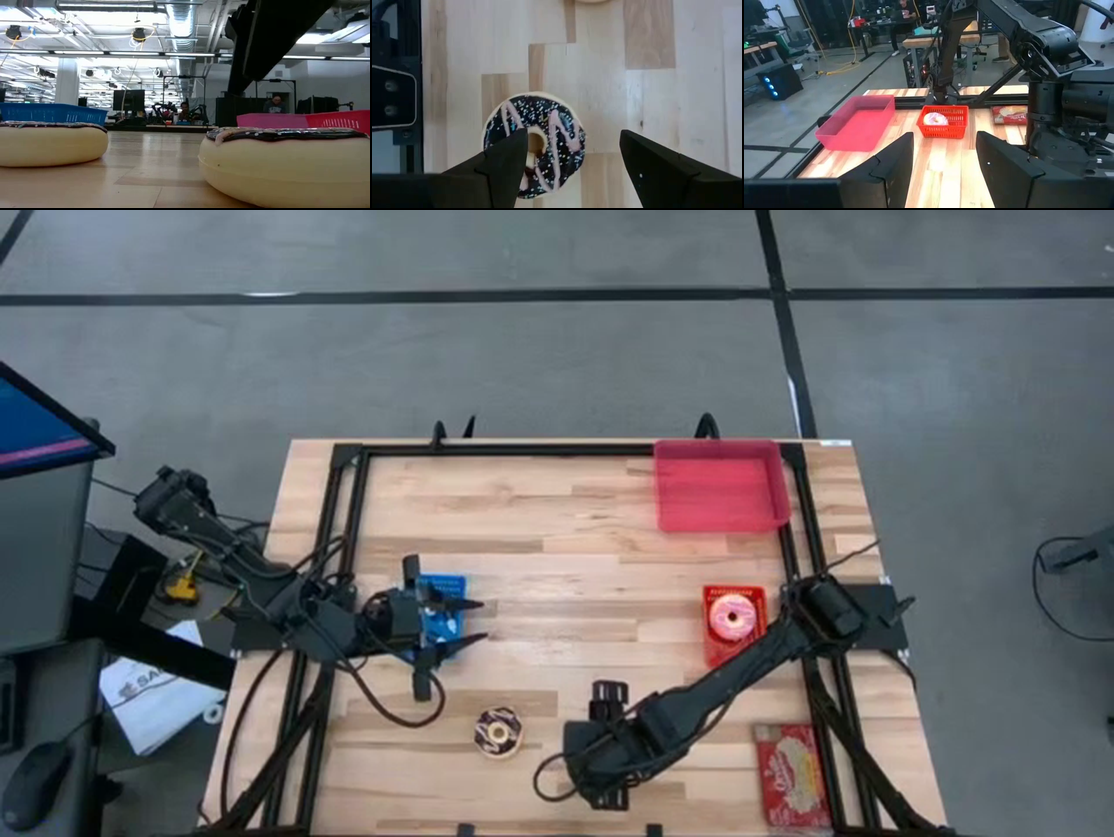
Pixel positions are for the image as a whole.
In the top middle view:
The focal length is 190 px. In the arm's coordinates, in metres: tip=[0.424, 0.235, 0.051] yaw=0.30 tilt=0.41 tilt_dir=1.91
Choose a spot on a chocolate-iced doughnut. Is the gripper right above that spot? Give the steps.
Chocolate-iced doughnut: pixel (548, 144)
Going straight down, the gripper lands at: (572, 132)
Error right in the image ~ -0.018 m
Error up in the image ~ -0.009 m
Image right, in the arm's axes = (cos(yaw), sin(yaw)) = (cos(0.30), sin(0.30)) = (0.955, 0.296)
Image up, in the arm's axes = (-sin(yaw), cos(yaw)) = (-0.296, 0.955)
Move = error right * image right + error up * image up = -0.018 * (0.955, 0.296) + (-0.009) * (-0.296, 0.955) = (-0.015, -0.014) m
New position = tip + move = (0.424, 0.235) + (-0.015, -0.014) = (0.409, 0.221) m
Distance to move = sqrt((-0.015)**2 + (-0.014)**2) = 0.021 m
Lined up (within 0.02 m)? 0.021 >= 0.02, so no
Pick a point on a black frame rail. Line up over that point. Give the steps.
Black frame rail: pixel (395, 92)
Going straight down, the gripper lands at: (572, 132)
Error right in the image ~ -0.131 m
Error up in the image ~ 0.029 m
Image right, in the arm's axes = (cos(yaw), sin(yaw)) = (cos(0.30), sin(0.30)) = (0.955, 0.296)
Image up, in the arm's axes = (-sin(yaw), cos(yaw)) = (-0.296, 0.955)
Move = error right * image right + error up * image up = -0.131 * (0.955, 0.296) + 0.029 * (-0.296, 0.955) = (-0.134, -0.011) m
New position = tip + move = (0.424, 0.235) + (-0.134, -0.011) = (0.290, 0.224) m
Distance to move = sqrt((-0.134)**2 + (-0.011)**2) = 0.134 m
Lined up already (within 0.02 m)? 0.134 >= 0.02, so no
